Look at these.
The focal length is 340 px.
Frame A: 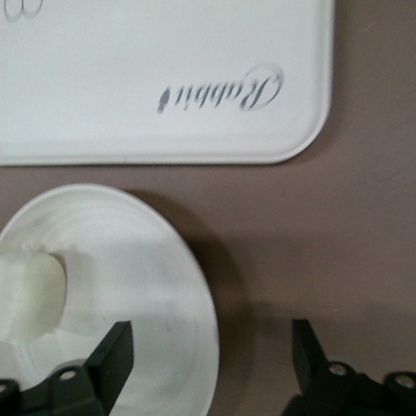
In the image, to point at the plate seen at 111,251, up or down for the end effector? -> up
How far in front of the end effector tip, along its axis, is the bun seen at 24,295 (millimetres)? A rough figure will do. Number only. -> 69
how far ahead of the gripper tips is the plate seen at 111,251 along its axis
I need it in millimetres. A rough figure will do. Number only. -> 84
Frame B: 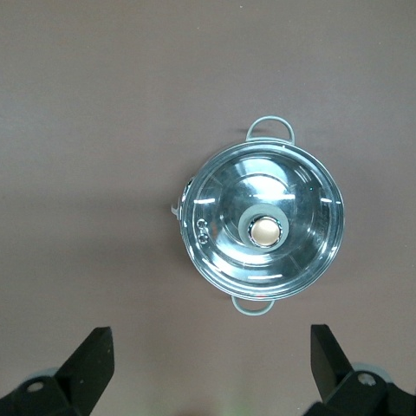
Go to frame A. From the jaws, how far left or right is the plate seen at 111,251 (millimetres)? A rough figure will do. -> left: 78
